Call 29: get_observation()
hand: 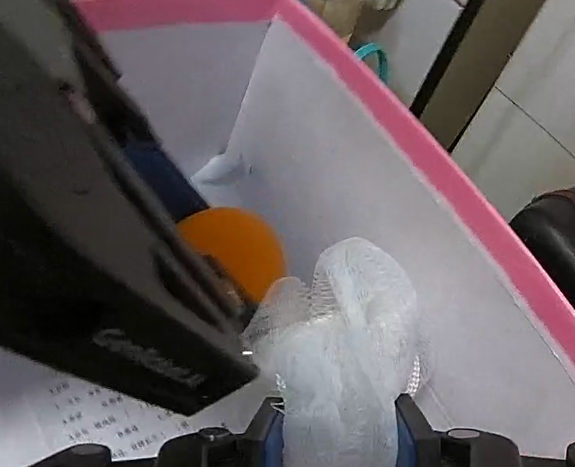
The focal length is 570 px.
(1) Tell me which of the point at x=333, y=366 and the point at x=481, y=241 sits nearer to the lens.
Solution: the point at x=333, y=366
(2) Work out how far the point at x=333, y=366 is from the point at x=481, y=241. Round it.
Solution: approx. 7 centimeters
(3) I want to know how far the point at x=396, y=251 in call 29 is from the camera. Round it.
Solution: approx. 19 centimeters
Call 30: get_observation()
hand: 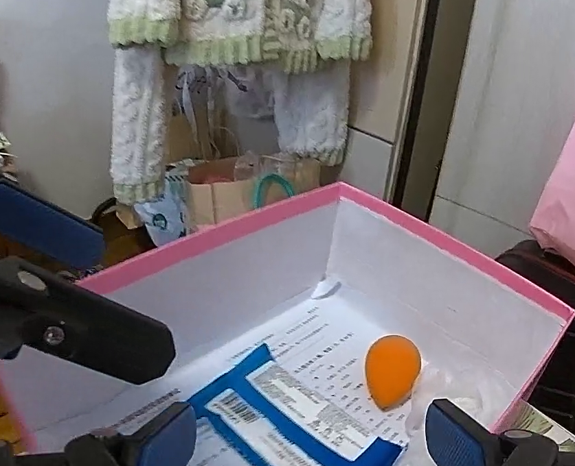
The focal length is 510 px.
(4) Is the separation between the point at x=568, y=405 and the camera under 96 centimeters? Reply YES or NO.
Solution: YES
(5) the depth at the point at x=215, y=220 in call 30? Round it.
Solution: approx. 114 centimeters
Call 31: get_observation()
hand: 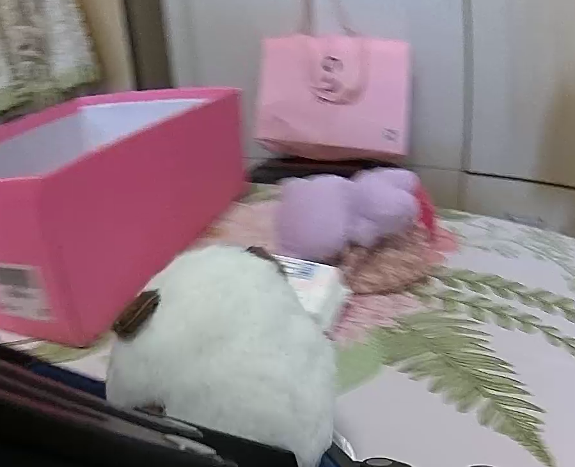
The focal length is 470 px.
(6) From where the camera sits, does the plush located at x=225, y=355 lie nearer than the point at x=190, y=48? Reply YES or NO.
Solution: YES
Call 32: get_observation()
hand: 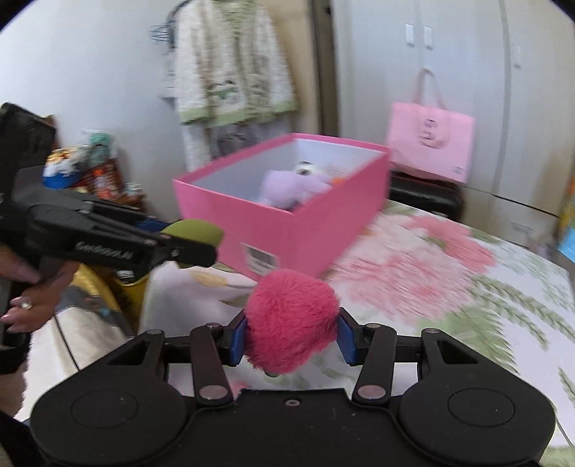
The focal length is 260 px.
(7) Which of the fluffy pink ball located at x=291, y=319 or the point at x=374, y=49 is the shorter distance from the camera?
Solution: the fluffy pink ball located at x=291, y=319
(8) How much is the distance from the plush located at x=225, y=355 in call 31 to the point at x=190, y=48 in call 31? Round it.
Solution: approx. 110 centimeters
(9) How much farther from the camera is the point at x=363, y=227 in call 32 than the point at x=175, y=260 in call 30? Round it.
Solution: 8 centimeters
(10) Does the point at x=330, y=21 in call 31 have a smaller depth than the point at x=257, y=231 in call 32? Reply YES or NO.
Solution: NO
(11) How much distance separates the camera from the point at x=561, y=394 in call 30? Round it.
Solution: approx. 72 centimeters
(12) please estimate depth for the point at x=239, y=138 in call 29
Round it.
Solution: approx. 26 centimeters
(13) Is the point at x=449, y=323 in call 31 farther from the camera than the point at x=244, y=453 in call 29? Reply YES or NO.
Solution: YES
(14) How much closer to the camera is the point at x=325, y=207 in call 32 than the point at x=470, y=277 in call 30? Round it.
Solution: 7 centimeters
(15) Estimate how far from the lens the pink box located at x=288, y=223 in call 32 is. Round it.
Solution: approx. 23 centimeters
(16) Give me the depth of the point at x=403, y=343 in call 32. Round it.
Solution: approx. 8 centimeters
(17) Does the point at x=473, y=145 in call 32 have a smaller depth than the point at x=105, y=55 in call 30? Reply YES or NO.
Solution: YES
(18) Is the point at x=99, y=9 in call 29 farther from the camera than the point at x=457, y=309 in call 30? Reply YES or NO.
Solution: NO
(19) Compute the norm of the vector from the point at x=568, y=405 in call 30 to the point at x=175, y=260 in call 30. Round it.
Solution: approx. 72 centimeters
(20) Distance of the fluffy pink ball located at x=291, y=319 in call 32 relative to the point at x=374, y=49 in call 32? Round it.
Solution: approx. 109 centimeters
